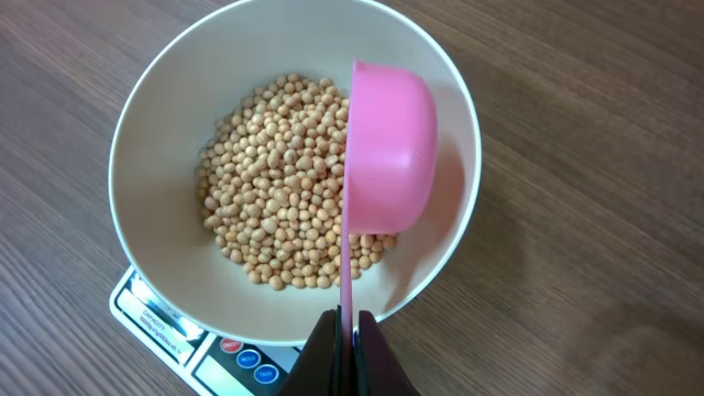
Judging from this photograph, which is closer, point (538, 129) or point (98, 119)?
point (538, 129)

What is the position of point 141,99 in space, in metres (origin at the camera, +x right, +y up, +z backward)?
(-0.102, 0.048, -0.174)

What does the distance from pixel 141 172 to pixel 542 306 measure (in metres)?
0.248

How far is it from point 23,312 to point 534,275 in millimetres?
359

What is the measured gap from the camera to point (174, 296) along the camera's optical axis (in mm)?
149

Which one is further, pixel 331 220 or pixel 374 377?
pixel 331 220

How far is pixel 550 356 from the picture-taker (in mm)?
221

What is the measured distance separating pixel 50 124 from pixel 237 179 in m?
0.210

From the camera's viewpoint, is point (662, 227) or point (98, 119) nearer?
point (662, 227)

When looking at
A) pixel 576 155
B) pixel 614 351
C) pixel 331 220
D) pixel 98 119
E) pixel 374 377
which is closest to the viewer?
pixel 374 377

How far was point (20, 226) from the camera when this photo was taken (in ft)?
0.894

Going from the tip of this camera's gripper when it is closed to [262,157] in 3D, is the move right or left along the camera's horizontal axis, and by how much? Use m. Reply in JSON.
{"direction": "left", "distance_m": 0.048}

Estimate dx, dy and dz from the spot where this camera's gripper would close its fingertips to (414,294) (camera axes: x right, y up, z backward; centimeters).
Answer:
(2.6, -0.3, -4.5)

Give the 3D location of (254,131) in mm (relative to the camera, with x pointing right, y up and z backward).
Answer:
(-54, 38, -206)

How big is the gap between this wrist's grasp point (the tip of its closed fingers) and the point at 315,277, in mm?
104

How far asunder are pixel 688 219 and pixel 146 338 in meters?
0.364

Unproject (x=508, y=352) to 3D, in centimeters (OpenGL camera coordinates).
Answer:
(10.1, -9.8, -22.3)

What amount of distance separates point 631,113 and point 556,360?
18.2 centimetres

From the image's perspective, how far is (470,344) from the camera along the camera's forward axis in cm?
22.6

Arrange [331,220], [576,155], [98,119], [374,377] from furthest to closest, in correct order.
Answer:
[98,119] → [576,155] → [331,220] → [374,377]

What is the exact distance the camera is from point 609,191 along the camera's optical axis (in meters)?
0.243

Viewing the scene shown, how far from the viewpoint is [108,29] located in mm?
312

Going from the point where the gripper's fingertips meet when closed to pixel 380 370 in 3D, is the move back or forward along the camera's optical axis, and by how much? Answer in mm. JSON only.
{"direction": "back", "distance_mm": 32}

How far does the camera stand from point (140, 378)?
0.238 meters

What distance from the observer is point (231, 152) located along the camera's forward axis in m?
0.208

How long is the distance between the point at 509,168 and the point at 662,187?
0.101 m

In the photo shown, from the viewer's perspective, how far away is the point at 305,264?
0.197 meters
